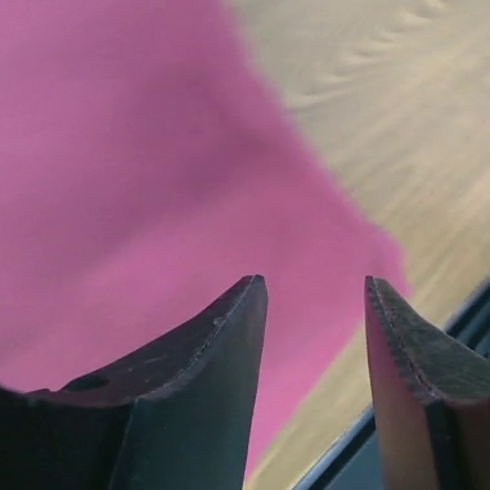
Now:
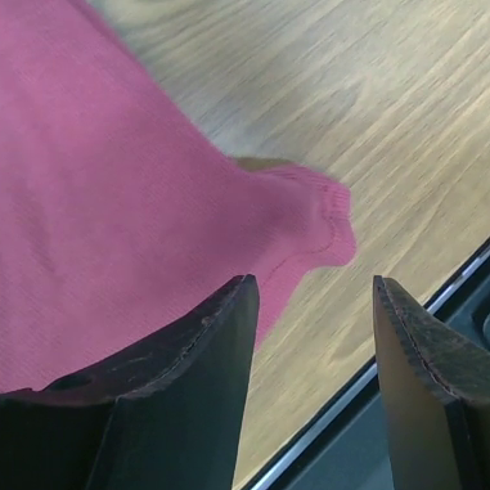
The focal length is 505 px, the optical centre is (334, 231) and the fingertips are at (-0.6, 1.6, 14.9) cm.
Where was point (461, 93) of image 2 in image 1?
[472, 176]
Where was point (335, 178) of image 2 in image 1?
[392, 229]
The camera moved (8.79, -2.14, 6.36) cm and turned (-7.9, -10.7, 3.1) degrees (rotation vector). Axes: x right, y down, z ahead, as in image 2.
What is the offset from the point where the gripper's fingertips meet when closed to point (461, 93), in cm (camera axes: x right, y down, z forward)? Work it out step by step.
In image 1: (472, 176)
Lens distortion: small
Without the rotation = (472, 176) rotated by (7.9, 10.7, -3.1) degrees = (580, 86)
Shift in x = 580 - 461 = 119 px
Pixels from centre = 580 - 334 = 246 px
Depth = (focal length * move right - pixels from centre * move ahead) / shift = (505 * 8.79 - 246 * 6.36) / 119 = (4438.95 - 1564.56) / 119 = 2874.39 / 119 = 24.2 cm
Right of the camera = (x - centre x) * depth / focal length = (461 - 334) * 24.2 / 505 = 6.1 cm
Down from the camera = (y - centre y) * depth / focal length = (93 - 231) * 24.2 / 505 = -6.6 cm
From the fingertips = (right, down, depth) - fingertips = (6.1, -6.6, 24.2) - (-0.6, 1.6, 14.9) = (6.7, -8.2, 9.3) cm
Between the fingers? no
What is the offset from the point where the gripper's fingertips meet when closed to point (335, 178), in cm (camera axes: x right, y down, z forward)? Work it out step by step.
In image 1: (392, 229)
Lens distortion: small
Without the rotation = (392, 229) rotated by (7.9, 10.7, -3.1) degrees = (490, 151)
Shift in x = 490 - 335 = 155 px
Pixels from centre = 490 - 334 = 156 px
Depth = (focal length * move right - pixels from centre * move ahead) / shift = (505 * 8.79 - 156 * 6.36) / 155 = (4438.95 - 992.16) / 155 = 3446.79 / 155 = 22.2 cm
Right of the camera = (x - centre x) * depth / focal length = (335 - 334) * 22.2 / 505 = 0.0 cm
Down from the camera = (y - centre y) * depth / focal length = (178 - 231) * 22.2 / 505 = -2.3 cm
From the fingertips = (right, down, depth) - fingertips = (0.0, -2.3, 22.2) - (-0.6, 1.6, 14.9) = (0.6, -3.9, 7.3) cm
Between the fingers? no
